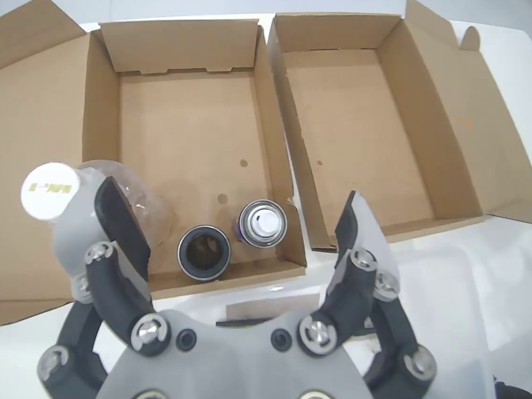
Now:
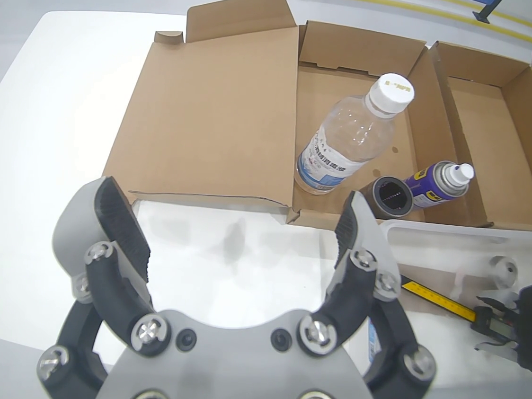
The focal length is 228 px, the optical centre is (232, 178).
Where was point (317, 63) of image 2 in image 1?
[139, 70]
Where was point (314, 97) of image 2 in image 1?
[144, 116]
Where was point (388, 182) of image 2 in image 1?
[199, 235]
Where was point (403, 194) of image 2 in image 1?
[219, 245]
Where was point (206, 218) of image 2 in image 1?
hidden
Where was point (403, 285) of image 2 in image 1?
hidden
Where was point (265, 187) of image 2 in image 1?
[54, 275]
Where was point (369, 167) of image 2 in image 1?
[213, 192]
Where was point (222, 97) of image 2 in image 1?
[9, 153]
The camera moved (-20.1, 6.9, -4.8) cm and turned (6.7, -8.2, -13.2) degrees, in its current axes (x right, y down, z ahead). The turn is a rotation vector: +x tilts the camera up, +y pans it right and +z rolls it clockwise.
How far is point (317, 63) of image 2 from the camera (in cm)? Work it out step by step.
Match in image 1: (139, 70)
Lens distortion: small
With the camera's turn undone = (139, 70) rotated by (-6.7, 8.2, 13.2) degrees = (200, 91)
Shift in x = 200 - 317 = -117 px
Pixels from centre = 200 - 232 = -32 px
Depth = (focal length * move right - pixels from centre * move ahead) / shift = (228 * (-20.1) - (-32) * (-4.8)) / (-117) = (-4582.8 - 153.6) / (-117) = -4736.4 / (-117) = 40.5 cm
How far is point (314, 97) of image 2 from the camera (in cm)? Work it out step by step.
Match in image 1: (144, 116)
Lens distortion: small
With the camera's turn undone = (144, 116) rotated by (-6.7, 8.2, 13.2) degrees = (194, 132)
Shift in x = 194 - 314 = -120 px
Pixels from centre = 194 - 232 = -38 px
Depth = (focal length * move right - pixels from centre * move ahead) / shift = (228 * (-20.1) - (-38) * (-4.8)) / (-120) = (-4582.8 - 182.4) / (-120) = -4765.2 / (-120) = 39.7 cm
